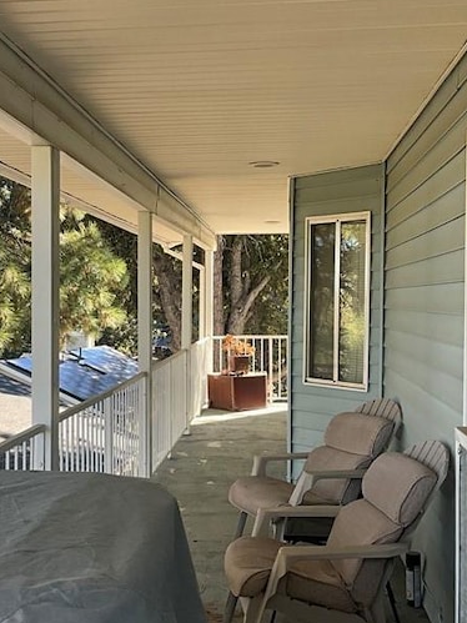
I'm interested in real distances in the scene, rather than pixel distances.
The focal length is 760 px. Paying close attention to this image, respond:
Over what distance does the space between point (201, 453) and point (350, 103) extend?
15.5 ft

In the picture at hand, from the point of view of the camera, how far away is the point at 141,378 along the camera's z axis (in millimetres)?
6605

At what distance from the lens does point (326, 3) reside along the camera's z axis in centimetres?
279

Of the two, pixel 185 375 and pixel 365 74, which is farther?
pixel 185 375

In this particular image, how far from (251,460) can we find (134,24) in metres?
5.45

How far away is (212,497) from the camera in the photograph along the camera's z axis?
6253mm

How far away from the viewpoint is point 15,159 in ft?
18.2

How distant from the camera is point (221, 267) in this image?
19.1 metres

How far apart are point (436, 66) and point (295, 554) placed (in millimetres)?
2307

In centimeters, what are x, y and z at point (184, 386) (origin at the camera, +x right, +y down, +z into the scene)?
(-62, 93, 933)

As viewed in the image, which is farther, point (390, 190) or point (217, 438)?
point (217, 438)

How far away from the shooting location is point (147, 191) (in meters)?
6.54

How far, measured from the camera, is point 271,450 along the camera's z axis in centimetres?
818

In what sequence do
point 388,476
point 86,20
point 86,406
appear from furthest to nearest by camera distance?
point 86,406
point 388,476
point 86,20

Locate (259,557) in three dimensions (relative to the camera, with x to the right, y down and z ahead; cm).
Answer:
(11, 112, 344)

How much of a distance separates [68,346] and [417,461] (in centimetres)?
865

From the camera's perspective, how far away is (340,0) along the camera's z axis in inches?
109

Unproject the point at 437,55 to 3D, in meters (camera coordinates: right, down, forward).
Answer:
(0.90, -1.14, 3.45)

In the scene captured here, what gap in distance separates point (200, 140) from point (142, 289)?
6.87 ft

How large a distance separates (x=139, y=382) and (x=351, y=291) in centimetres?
196

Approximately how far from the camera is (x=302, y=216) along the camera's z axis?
679 cm

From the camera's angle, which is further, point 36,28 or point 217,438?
point 217,438

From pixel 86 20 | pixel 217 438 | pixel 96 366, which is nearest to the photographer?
pixel 86 20
